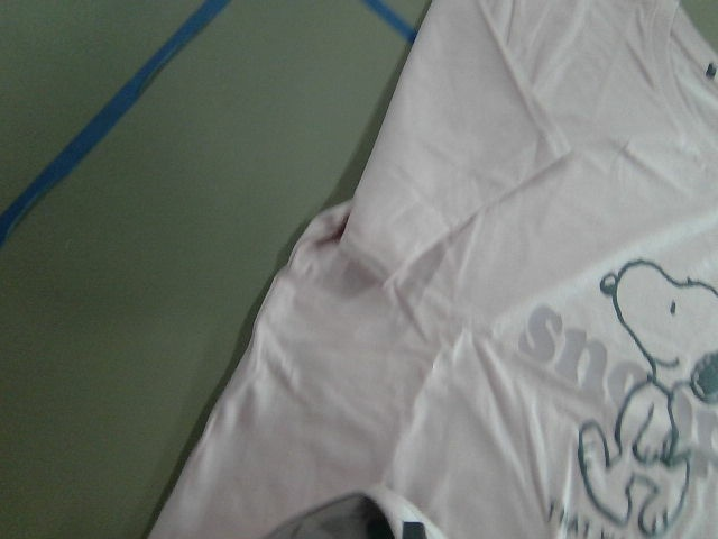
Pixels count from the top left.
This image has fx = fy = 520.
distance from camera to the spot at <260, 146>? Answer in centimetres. 29.8 centimetres
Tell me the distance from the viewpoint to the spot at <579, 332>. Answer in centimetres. 33.6 centimetres
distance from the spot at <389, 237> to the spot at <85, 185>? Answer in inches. 6.5 inches
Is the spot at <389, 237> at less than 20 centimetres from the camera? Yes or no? no
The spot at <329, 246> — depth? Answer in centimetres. 29.8 centimetres
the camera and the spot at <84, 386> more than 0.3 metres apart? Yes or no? no
